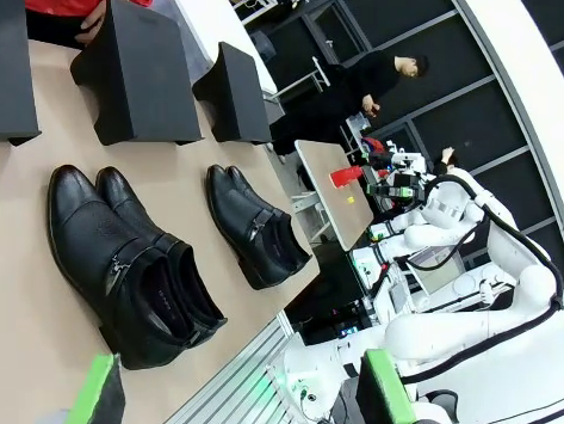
Pixel x=447, y=73 is at a depth of 11.8ft.
Pixel x=250, y=112 appears at a camera distance of 3.5ft.
In the comparison between pixel x=539, y=369 and pixel x=66, y=286, the closer to the camera is pixel x=66, y=286.
Seen from the camera, pixel x=447, y=381 lies at a depth of 11.6ft.
Pixel x=447, y=381 lies at a distance from pixel x=537, y=346 of about 2.9ft.
